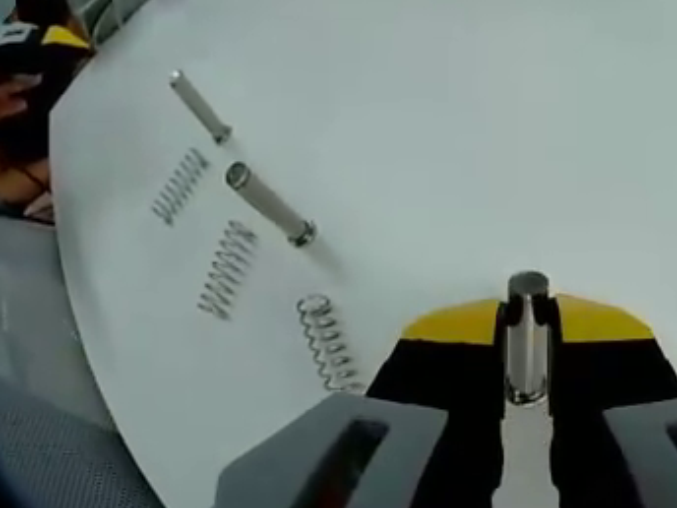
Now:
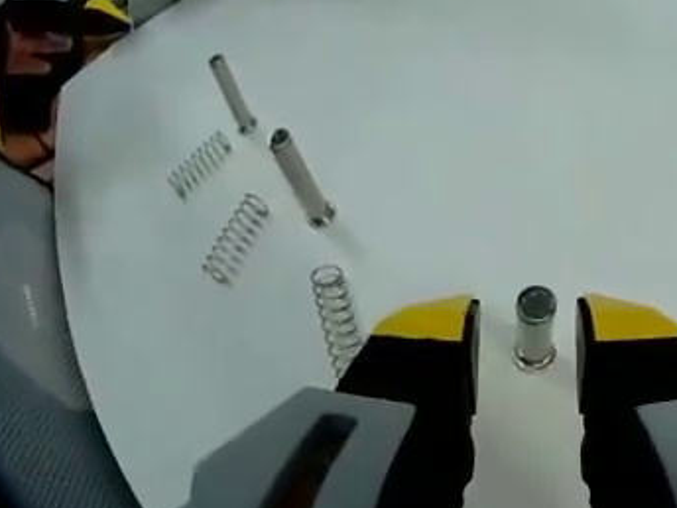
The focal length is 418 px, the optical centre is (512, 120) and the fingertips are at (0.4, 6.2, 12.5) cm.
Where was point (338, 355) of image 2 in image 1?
[335, 386]
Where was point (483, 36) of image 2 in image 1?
out of view
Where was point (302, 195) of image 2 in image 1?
[278, 220]
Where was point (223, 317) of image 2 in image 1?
[224, 352]
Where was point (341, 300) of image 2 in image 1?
[330, 328]
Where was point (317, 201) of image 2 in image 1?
[295, 223]
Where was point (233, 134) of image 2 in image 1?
[208, 147]
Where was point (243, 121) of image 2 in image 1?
[216, 131]
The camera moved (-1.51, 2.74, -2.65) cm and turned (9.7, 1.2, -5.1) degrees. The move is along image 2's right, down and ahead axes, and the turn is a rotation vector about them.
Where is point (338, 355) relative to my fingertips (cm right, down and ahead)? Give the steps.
Same point in image 1: (335, 386)
Lens distortion: too large to triangulate
Depth by eye: about 14.4 cm
Right of the camera: about -7.3 cm
Down from the camera: about 9.9 cm
Offset = (right, down, depth) - fingertips = (-7.3, 9.9, 14.4) - (0.4, 6.2, 12.5) = (-7.7, 3.7, 1.9) cm
Between the fingers? no
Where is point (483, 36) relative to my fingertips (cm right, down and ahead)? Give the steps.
Same point in image 1: out of view, so can't triangulate
Depth by eye: about 32.9 cm
Right of the camera = (x - centre x) * depth / focal length = (483 - 512) * 32.9 / 418 = -2.3 cm
Down from the camera = (y - centre y) * depth / focal length = (36 - 120) * 32.9 / 418 = -6.6 cm
Offset = (right, down, depth) - fingertips = (-2.3, -6.6, 32.9) - (0.4, 6.2, 12.5) = (-2.7, -12.8, 20.4) cm
Between the fingers? no
